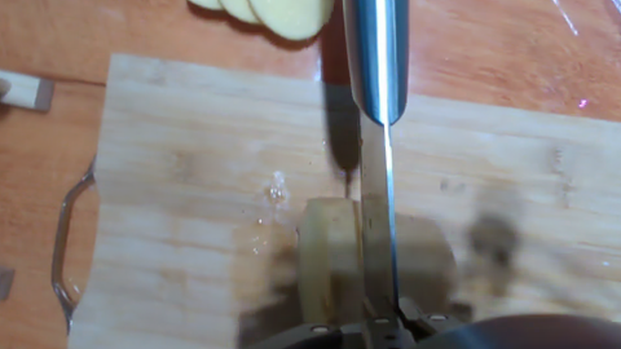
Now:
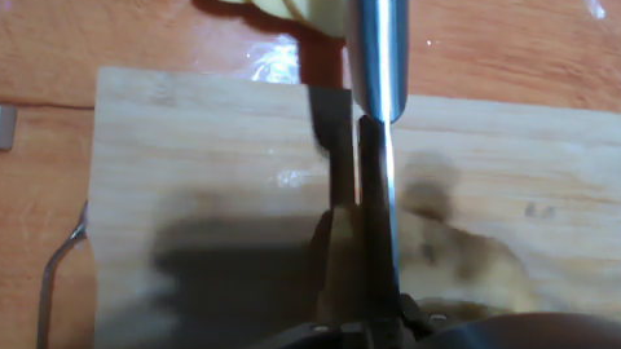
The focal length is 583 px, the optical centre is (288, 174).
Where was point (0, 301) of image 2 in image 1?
[32, 225]
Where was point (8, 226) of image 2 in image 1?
[42, 169]
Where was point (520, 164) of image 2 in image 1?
[438, 147]
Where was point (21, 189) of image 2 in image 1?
[53, 142]
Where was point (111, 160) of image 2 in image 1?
[116, 123]
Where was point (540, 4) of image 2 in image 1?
[473, 17]
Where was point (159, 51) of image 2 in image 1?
[162, 43]
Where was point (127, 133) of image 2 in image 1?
[129, 104]
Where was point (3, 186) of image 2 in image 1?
[41, 139]
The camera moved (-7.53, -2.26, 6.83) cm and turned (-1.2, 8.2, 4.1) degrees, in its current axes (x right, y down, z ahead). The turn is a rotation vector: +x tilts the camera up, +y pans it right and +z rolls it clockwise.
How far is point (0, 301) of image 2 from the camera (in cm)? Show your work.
Same point in image 1: (32, 225)
Lens distortion: small
Corrected for the turn = (32, 225) rotated by (1.2, -8.2, -4.1) degrees = (-70, 239)
Parallax in x = -70 - 0 = -70 px
Pixels from centre = -70 - 288 = -358 px
Depth = (focal length * move right - pixels from centre * move ahead) / parallax = (583 * (-7.53) - (-358) * 6.83) / (-70) = (-4389.99 - (-2445.14)) / (-70) = -1944.85 / (-70) = 27.8 cm
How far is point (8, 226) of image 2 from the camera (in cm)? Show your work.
Same point in image 1: (42, 169)
Lens distortion: small
Corrected for the turn = (42, 169) rotated by (1.2, -8.2, -4.1) degrees = (-63, 178)
Parallax in x = -63 - 8 = -71 px
Pixels from centre = -63 - 288 = -351 px
Depth = (focal length * move right - pixels from centre * move ahead) / parallax = (583 * (-7.53) - (-351) * 6.83) / (-71) = (-4389.99 - (-2397.33)) / (-71) = -1992.66 / (-71) = 28.1 cm
